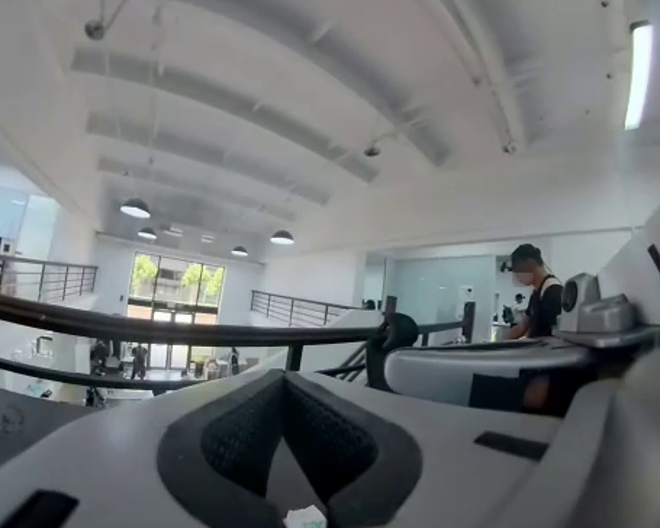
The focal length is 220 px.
(1) How far away does the surface at (190,177) sit from the point where this was shot? Reply in plain English.
Solution: Estimated at 4.37 metres.
(2) The surface at (192,74) or the surface at (110,229), which one's closer? Reply in plain English.
Solution: That would be the surface at (192,74).
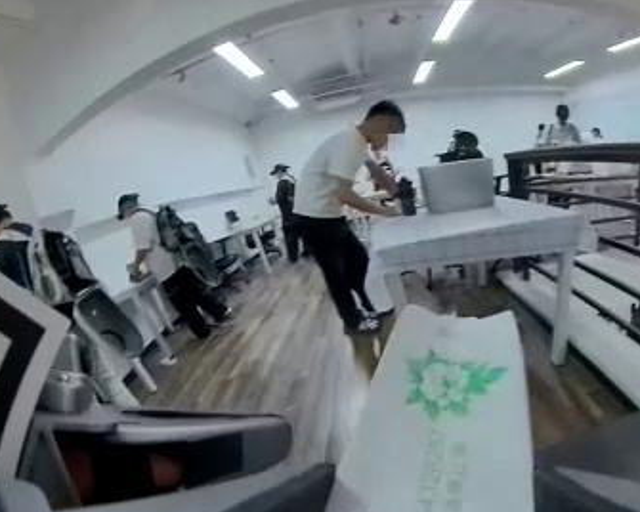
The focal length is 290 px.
(3) How far away does the surface at (192,325) sit from the point where this was shot? Reply in plain English.
Solution: Estimated at 2.94 metres.
(4) The surface at (369,363) or the packet located at (442,430), which one's closer? Reply in plain English.
Solution: That would be the packet located at (442,430).
